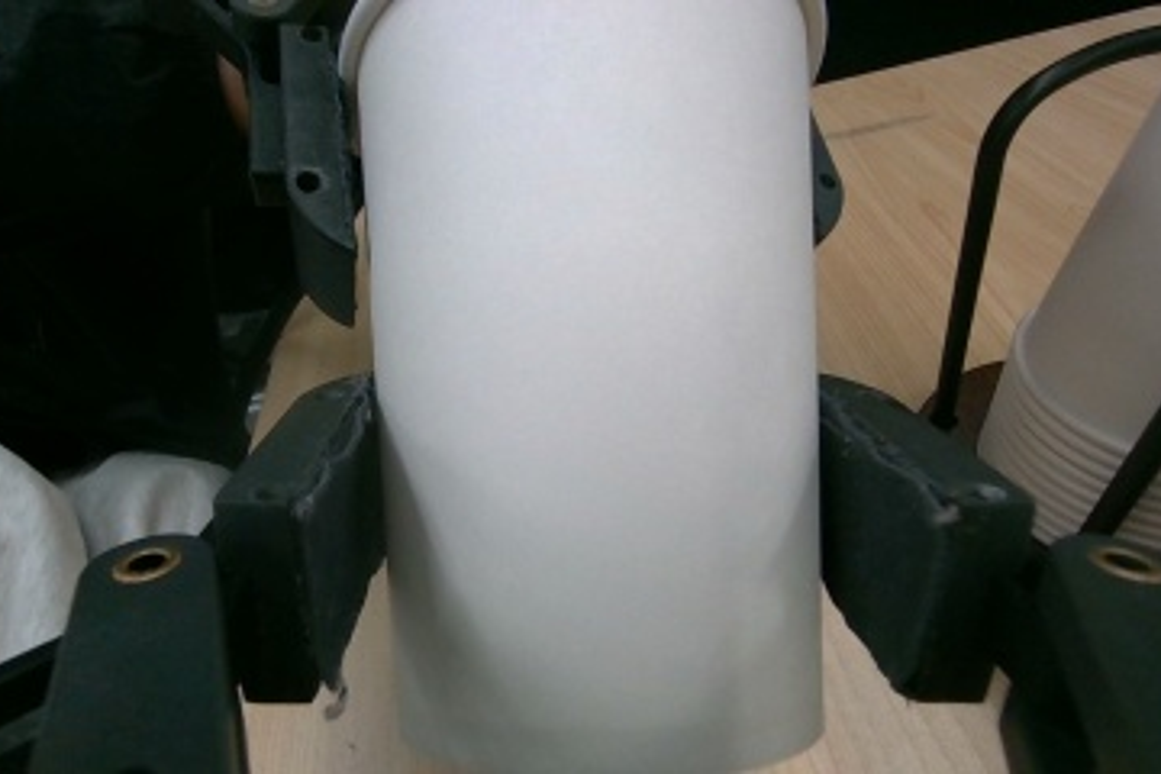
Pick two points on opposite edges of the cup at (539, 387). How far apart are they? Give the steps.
True span ~ 5.3 cm
Endpoints: (378, 387), (814, 387)
Span in the image = 814 - 378 = 436 px
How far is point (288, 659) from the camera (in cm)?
6.8
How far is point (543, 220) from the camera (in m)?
0.07
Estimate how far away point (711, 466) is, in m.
0.08
